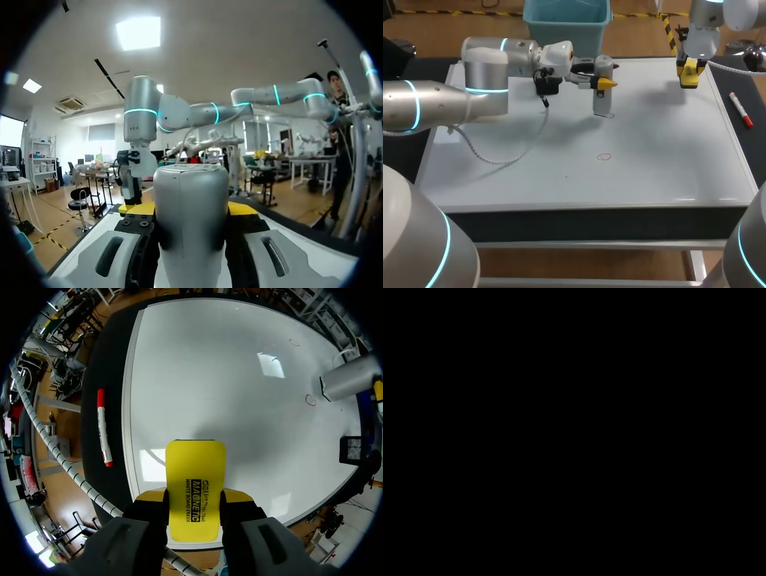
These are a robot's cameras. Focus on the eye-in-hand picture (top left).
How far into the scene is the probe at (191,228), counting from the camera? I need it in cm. 6.6 centimeters
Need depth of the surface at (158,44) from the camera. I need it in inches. 53.6 inches
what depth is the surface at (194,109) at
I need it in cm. 46.3 centimeters
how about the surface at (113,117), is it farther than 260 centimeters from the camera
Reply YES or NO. YES
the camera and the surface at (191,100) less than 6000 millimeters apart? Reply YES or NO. YES
